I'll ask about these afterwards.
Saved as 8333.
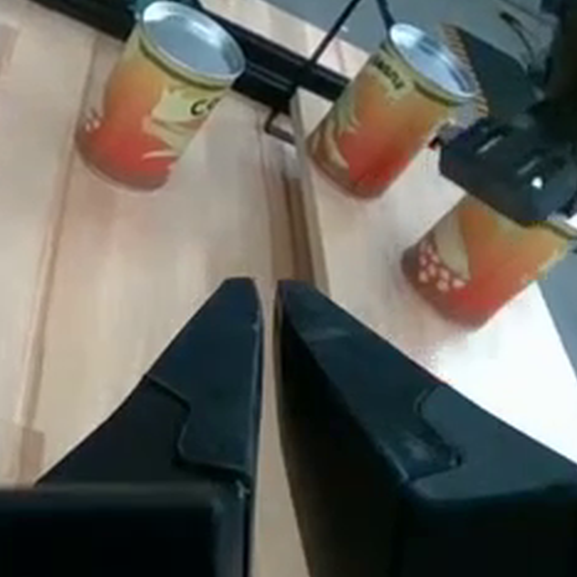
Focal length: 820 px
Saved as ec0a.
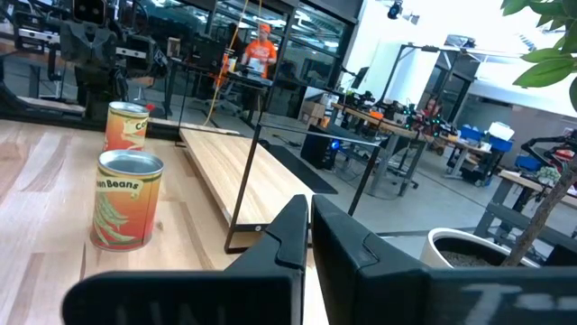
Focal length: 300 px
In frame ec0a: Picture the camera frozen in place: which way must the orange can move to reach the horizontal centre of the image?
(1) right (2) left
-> 1
